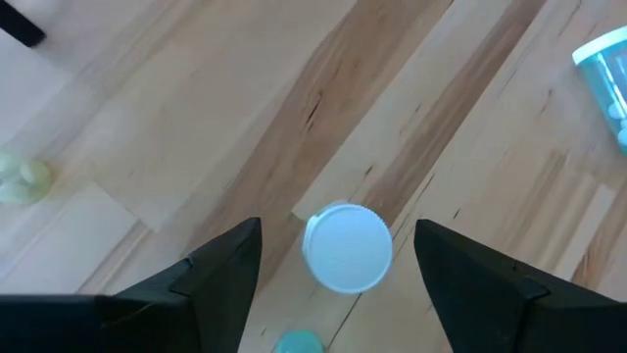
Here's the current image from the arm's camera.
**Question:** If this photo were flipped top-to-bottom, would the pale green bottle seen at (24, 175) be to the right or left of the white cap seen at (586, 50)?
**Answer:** left

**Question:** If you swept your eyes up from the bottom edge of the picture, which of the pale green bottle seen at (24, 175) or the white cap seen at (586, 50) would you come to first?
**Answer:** the pale green bottle

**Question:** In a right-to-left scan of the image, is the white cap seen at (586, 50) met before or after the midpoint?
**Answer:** before

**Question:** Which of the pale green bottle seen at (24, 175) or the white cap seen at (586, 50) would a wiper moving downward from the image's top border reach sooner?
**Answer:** the white cap

